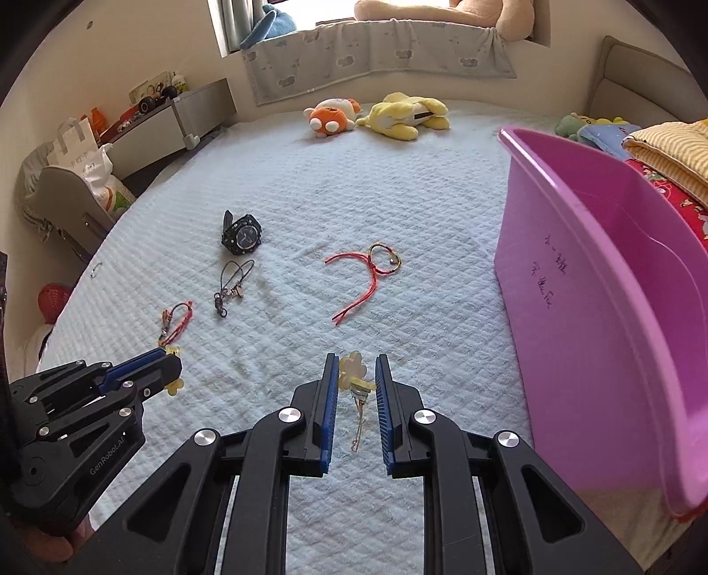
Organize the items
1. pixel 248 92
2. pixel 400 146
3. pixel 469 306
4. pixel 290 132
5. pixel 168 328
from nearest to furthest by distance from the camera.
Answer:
pixel 469 306, pixel 168 328, pixel 400 146, pixel 290 132, pixel 248 92

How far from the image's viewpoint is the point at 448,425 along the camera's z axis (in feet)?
0.245

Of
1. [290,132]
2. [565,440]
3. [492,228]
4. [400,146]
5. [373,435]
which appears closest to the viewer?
[565,440]

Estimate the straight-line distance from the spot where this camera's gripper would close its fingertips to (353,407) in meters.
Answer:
0.133

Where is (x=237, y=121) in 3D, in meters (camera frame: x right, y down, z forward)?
(-0.561, -0.860, 0.995)

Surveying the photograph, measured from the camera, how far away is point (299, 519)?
0.184 metres

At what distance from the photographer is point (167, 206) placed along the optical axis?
22.55 inches

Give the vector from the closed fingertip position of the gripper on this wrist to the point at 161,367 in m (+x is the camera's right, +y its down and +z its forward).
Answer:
(-0.127, 0.006, 0.010)

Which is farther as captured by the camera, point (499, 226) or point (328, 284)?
point (499, 226)

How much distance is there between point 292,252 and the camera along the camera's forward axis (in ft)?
1.271

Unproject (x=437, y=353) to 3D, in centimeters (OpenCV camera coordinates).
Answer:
(8.5, 5.3, 27.2)

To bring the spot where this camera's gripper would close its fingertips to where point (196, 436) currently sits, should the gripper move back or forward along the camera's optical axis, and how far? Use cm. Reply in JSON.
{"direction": "back", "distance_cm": 6.6}

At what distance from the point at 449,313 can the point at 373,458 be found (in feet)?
0.582

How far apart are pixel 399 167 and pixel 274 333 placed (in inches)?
16.63

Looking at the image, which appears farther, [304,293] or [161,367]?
[304,293]

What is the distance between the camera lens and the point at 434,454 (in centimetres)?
6.4

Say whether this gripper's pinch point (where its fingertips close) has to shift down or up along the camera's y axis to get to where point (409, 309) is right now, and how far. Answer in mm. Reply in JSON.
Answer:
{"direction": "up", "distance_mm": 28}

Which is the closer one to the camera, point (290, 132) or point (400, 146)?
point (400, 146)

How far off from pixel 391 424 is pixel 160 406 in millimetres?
324

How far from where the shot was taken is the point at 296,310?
319 millimetres

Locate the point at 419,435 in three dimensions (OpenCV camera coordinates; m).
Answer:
(0.019, 0.041, 0.074)

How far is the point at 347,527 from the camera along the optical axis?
17.8cm

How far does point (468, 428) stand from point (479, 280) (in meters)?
0.187

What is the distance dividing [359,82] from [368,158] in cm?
67.1

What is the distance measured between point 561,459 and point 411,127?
74.8 cm

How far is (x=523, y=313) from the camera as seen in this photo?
234 millimetres

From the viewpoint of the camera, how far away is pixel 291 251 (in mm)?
391
